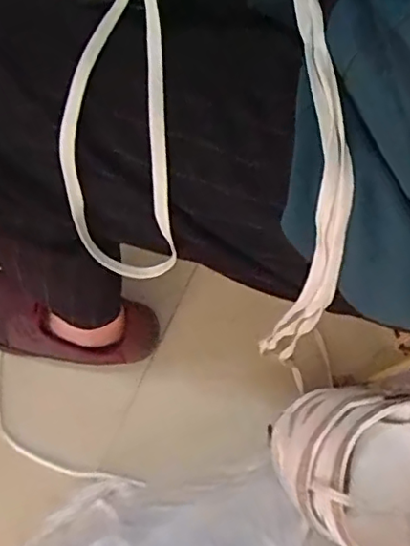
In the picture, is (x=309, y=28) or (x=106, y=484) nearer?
(x=309, y=28)

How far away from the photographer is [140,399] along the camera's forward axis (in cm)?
72.7

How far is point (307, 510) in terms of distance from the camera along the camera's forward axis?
0.608m

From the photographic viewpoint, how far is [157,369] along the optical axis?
731 mm

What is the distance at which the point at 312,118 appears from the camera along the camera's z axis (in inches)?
12.66

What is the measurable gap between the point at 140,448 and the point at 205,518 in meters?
0.132

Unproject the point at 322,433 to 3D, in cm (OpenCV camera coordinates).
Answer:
(11.1, 14.7, 58.0)

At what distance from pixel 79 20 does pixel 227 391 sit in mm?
491

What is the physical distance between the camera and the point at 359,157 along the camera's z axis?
1.052 feet

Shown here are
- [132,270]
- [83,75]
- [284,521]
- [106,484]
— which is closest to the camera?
[83,75]

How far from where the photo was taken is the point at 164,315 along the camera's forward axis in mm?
725

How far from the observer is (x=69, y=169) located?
344 mm

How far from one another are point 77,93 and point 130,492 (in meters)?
0.495

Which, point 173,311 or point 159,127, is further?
point 173,311

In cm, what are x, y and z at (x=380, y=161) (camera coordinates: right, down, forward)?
(9.8, -6.2, 31.9)

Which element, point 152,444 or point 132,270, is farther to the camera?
point 152,444

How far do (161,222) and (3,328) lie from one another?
17.14 inches

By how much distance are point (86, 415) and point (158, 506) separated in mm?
131

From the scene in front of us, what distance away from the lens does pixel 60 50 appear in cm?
38.4

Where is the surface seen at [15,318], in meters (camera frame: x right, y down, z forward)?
(-0.220, 0.050, 0.700)

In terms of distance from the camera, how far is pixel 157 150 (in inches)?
12.88

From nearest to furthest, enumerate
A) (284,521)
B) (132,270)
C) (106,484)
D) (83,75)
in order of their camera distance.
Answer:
(83,75) < (132,270) < (284,521) < (106,484)

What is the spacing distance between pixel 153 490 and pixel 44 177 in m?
0.417
